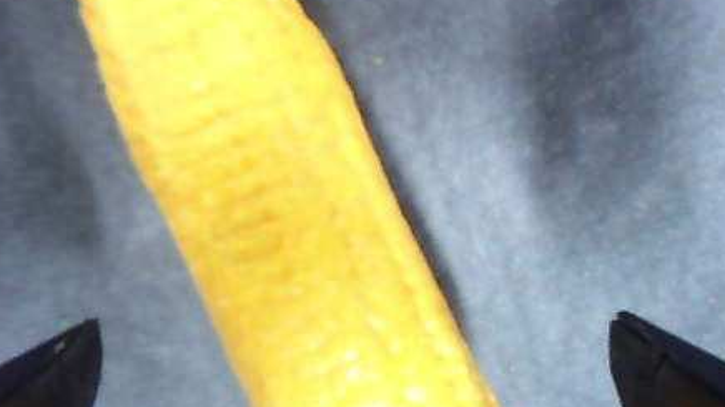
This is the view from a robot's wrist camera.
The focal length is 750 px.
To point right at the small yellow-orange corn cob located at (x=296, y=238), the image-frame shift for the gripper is up.
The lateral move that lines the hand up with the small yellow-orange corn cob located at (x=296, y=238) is 1 cm left.
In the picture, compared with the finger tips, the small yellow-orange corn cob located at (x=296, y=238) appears higher.
